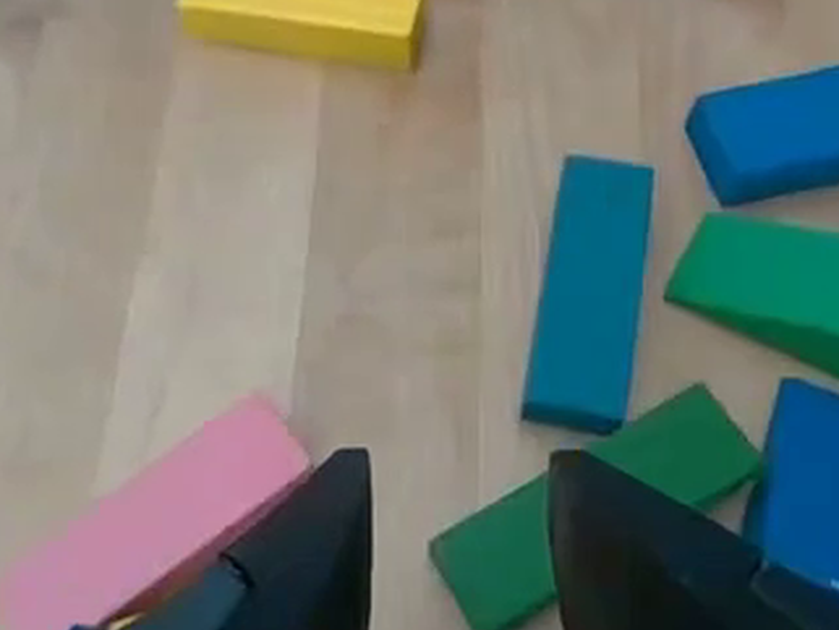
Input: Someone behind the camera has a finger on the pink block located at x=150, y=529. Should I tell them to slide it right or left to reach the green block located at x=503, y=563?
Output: Right.
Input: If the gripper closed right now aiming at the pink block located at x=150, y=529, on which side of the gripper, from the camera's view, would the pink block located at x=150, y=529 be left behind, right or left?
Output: Left.
